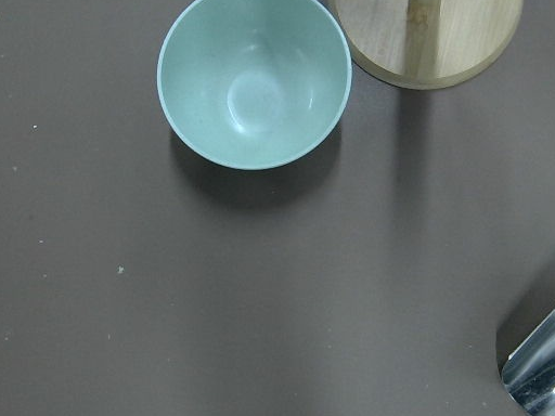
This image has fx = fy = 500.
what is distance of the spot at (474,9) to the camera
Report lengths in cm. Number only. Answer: 39
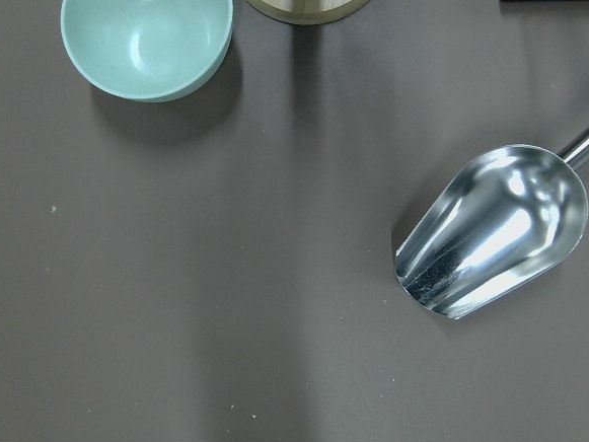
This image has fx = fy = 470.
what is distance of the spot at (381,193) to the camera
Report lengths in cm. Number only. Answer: 39
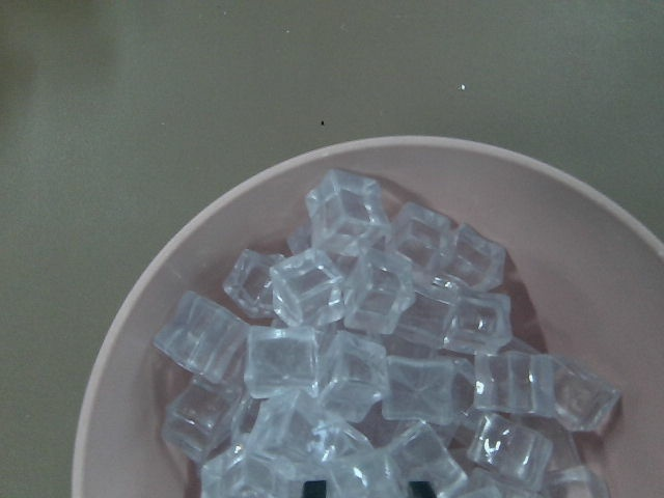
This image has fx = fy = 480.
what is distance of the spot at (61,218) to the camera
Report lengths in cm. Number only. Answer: 27
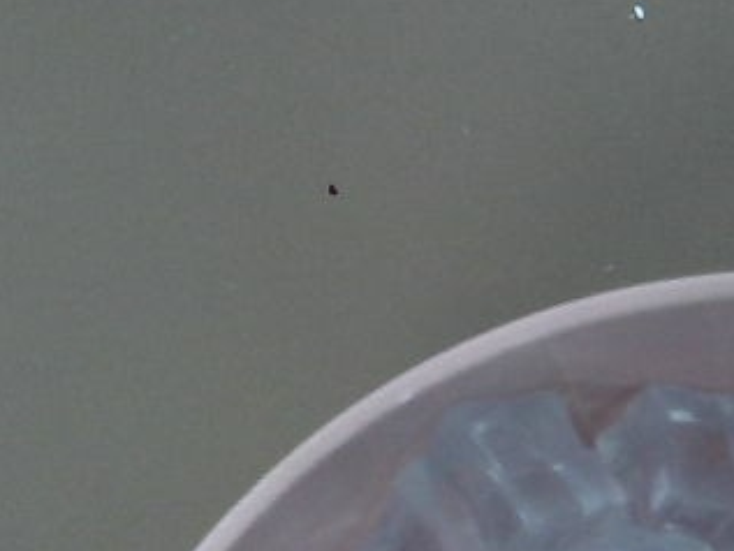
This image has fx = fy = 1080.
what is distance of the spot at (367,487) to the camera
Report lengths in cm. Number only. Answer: 16
